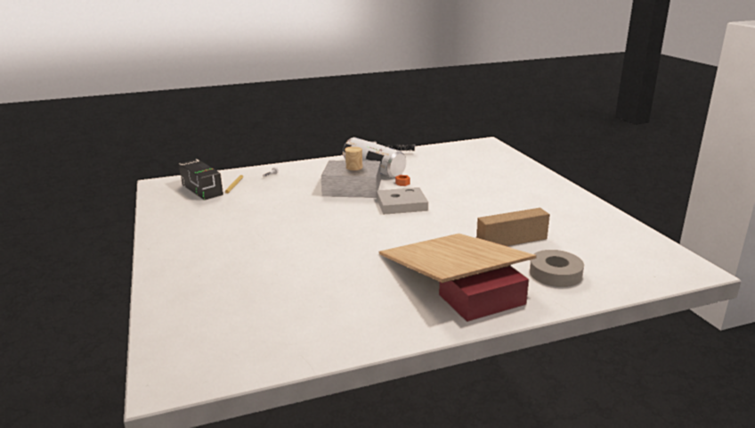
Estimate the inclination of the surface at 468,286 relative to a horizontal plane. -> approximately 0°
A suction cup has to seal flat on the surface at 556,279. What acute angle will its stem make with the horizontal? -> approximately 1°
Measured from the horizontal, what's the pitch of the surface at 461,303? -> approximately 90°
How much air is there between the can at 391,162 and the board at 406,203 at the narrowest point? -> approximately 0.08 m
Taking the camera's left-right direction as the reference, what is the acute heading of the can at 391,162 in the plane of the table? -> approximately 45°
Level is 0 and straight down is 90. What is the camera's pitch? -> approximately 25°
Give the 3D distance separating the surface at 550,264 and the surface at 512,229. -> approximately 0.08 m
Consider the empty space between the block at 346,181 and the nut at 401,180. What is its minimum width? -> approximately 0.03 m
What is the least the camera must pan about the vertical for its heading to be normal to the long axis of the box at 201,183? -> approximately 51°
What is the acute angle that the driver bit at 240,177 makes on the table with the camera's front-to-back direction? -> approximately 9°
